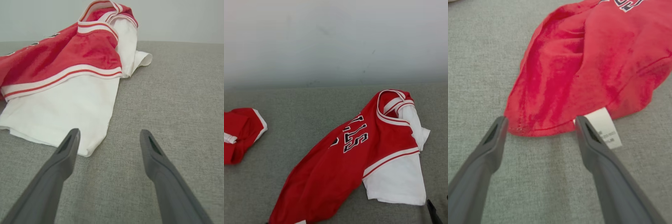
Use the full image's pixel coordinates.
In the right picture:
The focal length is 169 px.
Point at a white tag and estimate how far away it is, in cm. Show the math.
Location: (606, 128)
Edge pixels: (594, 111), (617, 147)
Size in the image = sqrt((617 - 594)^2 + (147 - 111)^2) = 43 px
True size ≈ 2.9 cm
Distance = focal length * true size / size in the image = 169 * 2.9 / 43 = 11.4 cm
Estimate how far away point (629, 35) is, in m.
0.161
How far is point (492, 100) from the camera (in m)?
0.134
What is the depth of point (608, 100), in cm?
12.9
